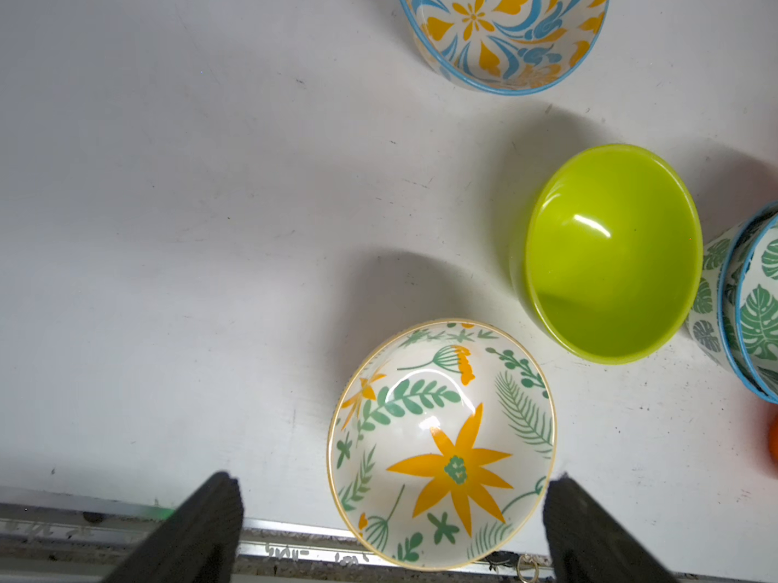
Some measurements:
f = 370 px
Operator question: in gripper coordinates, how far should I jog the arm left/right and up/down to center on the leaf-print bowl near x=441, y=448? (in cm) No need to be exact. right 3, down 10
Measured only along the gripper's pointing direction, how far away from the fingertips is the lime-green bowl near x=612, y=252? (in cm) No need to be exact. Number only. 16
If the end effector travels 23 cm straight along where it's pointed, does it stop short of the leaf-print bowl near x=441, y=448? nope
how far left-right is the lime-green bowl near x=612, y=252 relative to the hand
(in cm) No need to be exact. right 14
